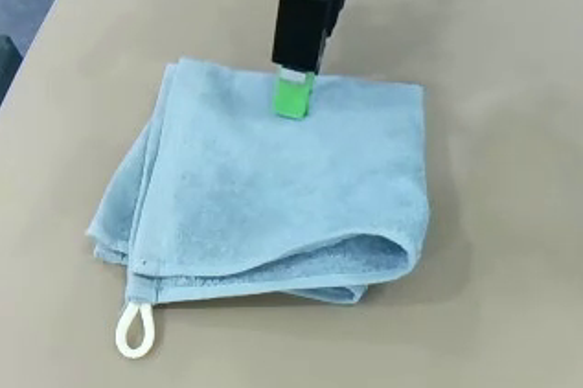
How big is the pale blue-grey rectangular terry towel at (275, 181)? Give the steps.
Real size ~ 19.7 cm
Endpoints: (111, 181), (423, 181)
Apparent size = 423 - 111 = 312 px
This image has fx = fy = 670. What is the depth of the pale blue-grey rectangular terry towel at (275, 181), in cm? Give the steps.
Depth = focal length * real size / apparent size = 670 * 19.7 / 312 = 42.3 cm
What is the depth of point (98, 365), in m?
0.350
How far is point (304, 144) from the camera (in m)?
0.422
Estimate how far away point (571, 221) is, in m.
0.403
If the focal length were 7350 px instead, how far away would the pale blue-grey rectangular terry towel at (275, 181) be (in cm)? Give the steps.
Depth = focal length * real size / apparent size = 7350 * 19.7 / 312 = 464.1 cm
